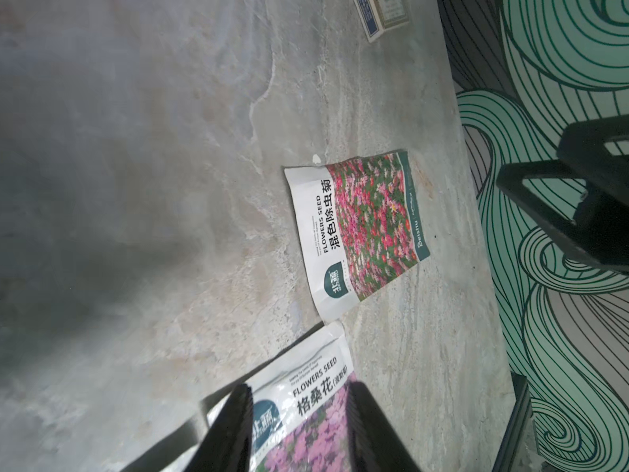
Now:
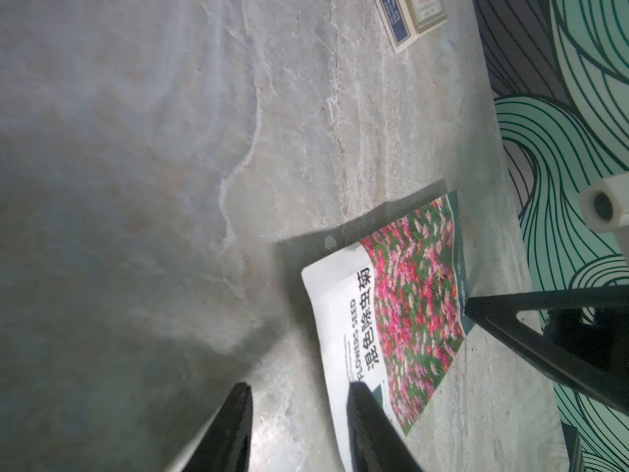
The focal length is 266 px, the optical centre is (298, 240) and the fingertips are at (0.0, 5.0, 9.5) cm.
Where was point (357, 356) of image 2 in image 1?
[323, 236]
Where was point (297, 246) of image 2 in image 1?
[295, 154]
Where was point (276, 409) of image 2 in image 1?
[278, 247]
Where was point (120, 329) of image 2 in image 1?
[197, 169]
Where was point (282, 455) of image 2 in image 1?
[281, 275]
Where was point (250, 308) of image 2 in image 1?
[265, 182]
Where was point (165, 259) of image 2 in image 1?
[220, 139]
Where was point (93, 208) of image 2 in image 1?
[186, 102]
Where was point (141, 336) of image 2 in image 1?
[207, 175]
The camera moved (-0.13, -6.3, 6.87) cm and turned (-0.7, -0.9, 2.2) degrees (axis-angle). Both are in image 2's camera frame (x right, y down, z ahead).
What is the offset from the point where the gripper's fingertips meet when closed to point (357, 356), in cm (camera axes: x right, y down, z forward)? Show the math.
In image 1: (323, 236)
Lens distortion: small
Without the rotation = (323, 236) rotated by (0.7, 0.9, -2.2) degrees = (327, 232)
Disparity in y = 232 - 356 = -124 px
Pixels from centre = 232 - 240 = -8 px
Depth = (focal length * move down - pixels from centre * move ahead) / disparity = (266 * (-6.3) - (-8) * 6.87) / (-124) = (-1675.8 - (-54.96)) / (-124) = -1620.84 / (-124) = 13.1 cm
Right of the camera ~ 2.9 cm
Down from the camera ~ 5.3 cm
Offset = (right, down, depth) - fingertips = (2.9, 5.3, 13.1) - (0.0, 5.0, 9.5) = (2.9, 0.3, 3.6) cm
Would closing now pinch that exact spot? no
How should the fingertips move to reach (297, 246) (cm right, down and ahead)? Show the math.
In image 1: (295, 154)
Lens distortion: small
Without the rotation = (295, 154) rotated by (0.7, 0.9, -2.2) degrees = (296, 151)
Disparity in y = 151 - 246 = -95 px
Pixels from centre = 151 - 240 = -89 px
Depth = (focal length * move down - pixels from centre * move ahead) / disparity = (266 * (-6.3) - (-89) * 6.87) / (-95) = (-1675.8 - (-611.43)) / (-95) = -1064.37 / (-95) = 11.2 cm
Right of the camera = (x - centre x) * depth / focal length = (297 - 298) * 11.2 / 266 = 0.0 cm
Down from the camera = (y - centre y) * depth / focal length = (246 - 240) * 11.2 / 266 = 0.3 cm
Offset = (right, down, depth) - fingertips = (0.0, 0.3, 11.2) - (0.0, 5.0, 9.5) = (0.0, -4.7, 1.7) cm
Would closing now pinch that exact spot? no
